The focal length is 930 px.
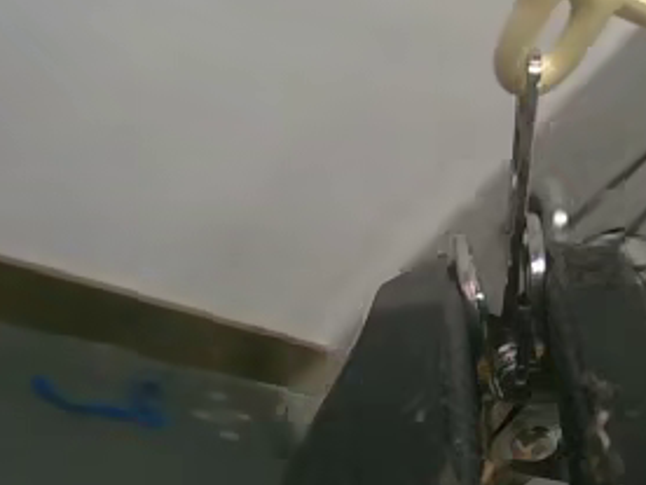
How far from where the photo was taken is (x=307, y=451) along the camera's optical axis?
7.5cm

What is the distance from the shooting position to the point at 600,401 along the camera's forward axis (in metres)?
0.068

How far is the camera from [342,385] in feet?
0.265

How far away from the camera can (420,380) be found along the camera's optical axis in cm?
7.8

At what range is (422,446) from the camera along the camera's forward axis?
70mm

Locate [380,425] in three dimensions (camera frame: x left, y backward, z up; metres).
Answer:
(-0.005, -0.074, -0.014)

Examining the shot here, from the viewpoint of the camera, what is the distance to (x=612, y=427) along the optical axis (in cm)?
6.6

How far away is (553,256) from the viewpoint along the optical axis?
3.66 inches

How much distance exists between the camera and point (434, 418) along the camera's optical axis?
0.239ft

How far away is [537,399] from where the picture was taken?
9.6cm
